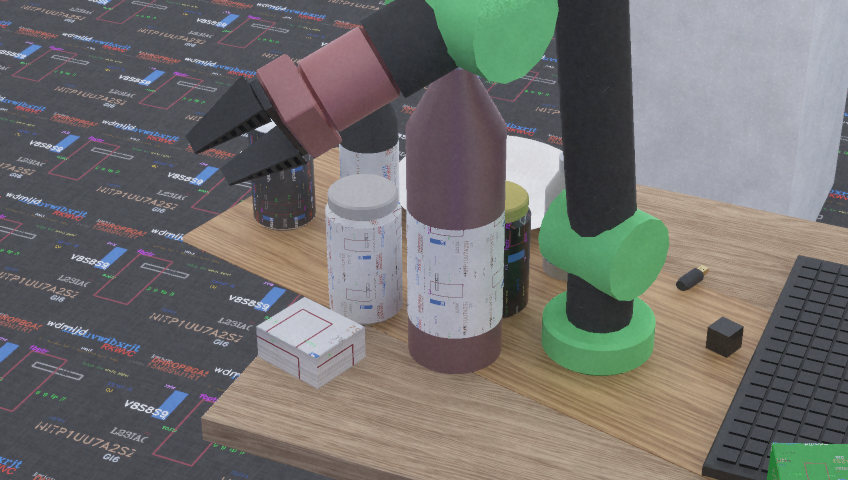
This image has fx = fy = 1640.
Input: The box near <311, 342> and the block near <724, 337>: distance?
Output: 38 centimeters
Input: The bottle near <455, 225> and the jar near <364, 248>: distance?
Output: 13 centimeters
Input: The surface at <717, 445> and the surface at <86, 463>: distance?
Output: 153 centimeters
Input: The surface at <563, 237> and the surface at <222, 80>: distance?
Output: 251 centimeters
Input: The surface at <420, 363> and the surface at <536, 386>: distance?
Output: 11 centimeters
